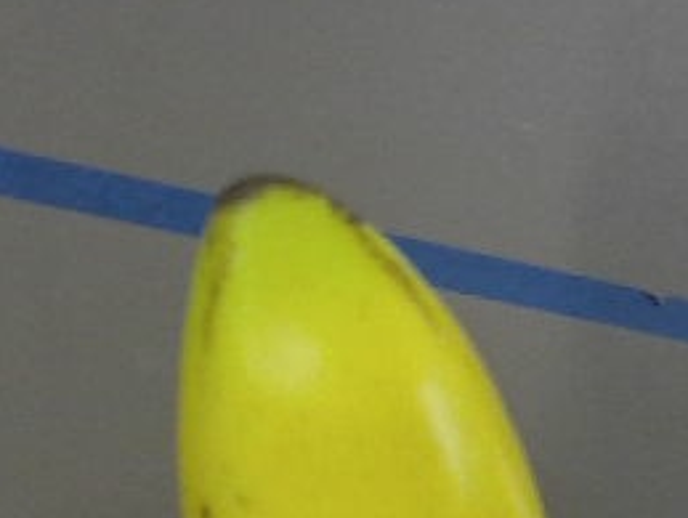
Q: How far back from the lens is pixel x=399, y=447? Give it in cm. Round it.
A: 13
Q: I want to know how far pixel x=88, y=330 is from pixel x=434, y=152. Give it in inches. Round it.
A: 3
